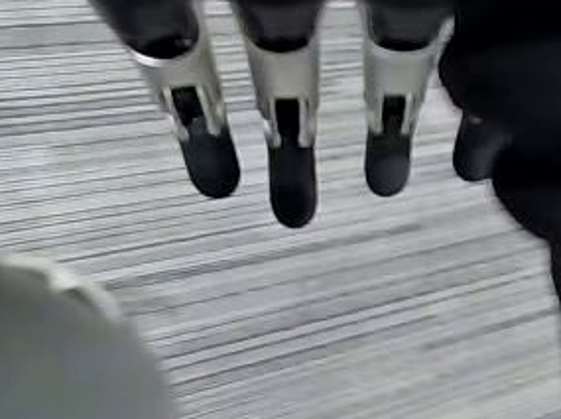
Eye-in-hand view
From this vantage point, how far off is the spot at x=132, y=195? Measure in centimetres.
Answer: It's 57.7 cm away.
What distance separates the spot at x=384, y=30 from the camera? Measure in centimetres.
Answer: That's 12.6 cm.
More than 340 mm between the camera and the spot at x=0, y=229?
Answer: Yes.
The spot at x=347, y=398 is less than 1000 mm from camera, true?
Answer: Yes.
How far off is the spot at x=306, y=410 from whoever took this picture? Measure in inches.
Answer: The depth is 22.3 in.
